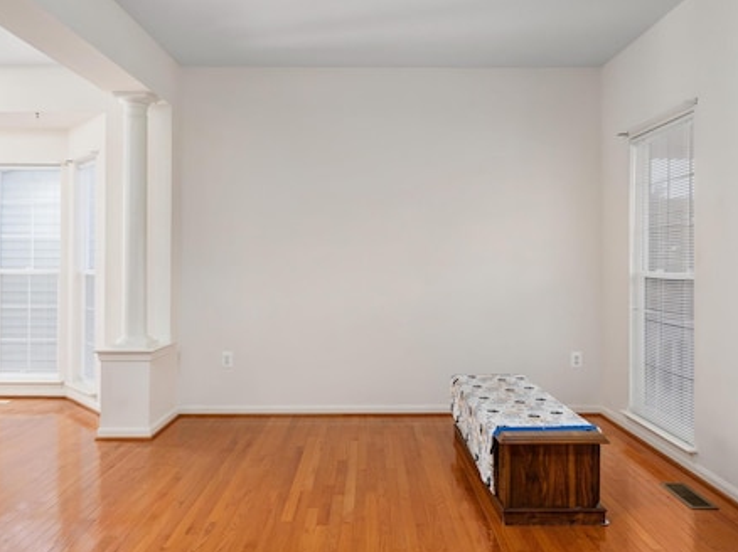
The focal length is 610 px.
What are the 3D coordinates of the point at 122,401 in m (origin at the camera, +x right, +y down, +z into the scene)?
(-1.81, 0.92, 4.51)

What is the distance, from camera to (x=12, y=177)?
5.87 m

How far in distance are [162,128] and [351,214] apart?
1689 mm

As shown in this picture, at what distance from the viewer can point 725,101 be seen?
3.40 m

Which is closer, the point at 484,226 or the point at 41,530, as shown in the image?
the point at 41,530

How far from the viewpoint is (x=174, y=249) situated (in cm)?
506

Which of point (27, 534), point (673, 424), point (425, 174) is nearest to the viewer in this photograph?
point (27, 534)

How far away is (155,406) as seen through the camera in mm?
4675

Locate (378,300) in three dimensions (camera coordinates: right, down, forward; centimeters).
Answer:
(8, 20, 520)

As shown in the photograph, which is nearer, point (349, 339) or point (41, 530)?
point (41, 530)

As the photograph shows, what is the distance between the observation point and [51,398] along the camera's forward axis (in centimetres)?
577

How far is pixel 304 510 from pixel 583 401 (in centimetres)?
297

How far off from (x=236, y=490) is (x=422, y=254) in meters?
2.51

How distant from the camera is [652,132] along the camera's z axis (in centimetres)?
436

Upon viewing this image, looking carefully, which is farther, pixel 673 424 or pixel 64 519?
pixel 673 424

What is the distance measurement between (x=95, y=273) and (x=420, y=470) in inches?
130

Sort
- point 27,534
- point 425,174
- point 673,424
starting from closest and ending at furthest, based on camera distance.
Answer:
point 27,534, point 673,424, point 425,174

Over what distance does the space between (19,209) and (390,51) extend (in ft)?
12.7

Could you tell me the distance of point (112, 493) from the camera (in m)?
3.44

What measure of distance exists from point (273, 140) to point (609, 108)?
111 inches

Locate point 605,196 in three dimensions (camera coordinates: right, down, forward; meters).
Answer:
(1.98, -0.67, 5.11)

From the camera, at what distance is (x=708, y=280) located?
3.60m

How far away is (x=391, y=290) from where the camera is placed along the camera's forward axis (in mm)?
5198
